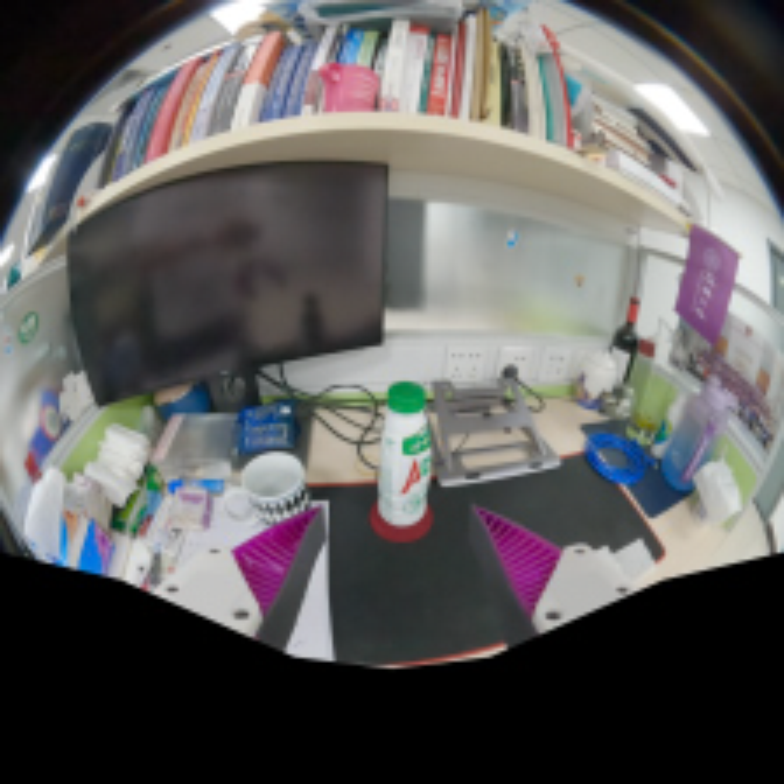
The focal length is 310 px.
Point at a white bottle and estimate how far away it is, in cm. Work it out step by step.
Pixel: (407, 463)
Edges: (383, 455), (428, 455)
Size in pixels = 428 - 383 = 45 px
True size: about 5.0 cm
Distance from the camera = focal length * true size / size in pixels = 310 * 5.0 / 45 = 34.4 cm
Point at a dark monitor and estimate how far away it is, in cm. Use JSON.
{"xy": [236, 271], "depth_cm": 37.9}
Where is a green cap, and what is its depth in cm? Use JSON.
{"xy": [404, 397], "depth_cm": 31.4}
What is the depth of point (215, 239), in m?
0.339
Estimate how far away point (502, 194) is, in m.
0.485
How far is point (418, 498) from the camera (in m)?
0.363
